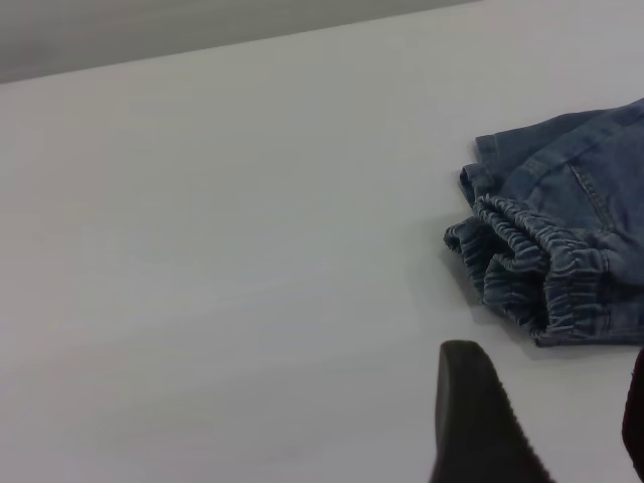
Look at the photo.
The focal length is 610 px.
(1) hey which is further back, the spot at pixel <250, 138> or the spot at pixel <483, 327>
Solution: The spot at pixel <250, 138>.
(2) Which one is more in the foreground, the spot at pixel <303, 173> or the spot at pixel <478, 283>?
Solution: The spot at pixel <478, 283>.
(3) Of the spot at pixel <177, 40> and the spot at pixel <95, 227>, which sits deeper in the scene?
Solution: The spot at pixel <177, 40>.
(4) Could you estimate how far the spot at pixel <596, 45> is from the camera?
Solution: 69.6 centimetres.
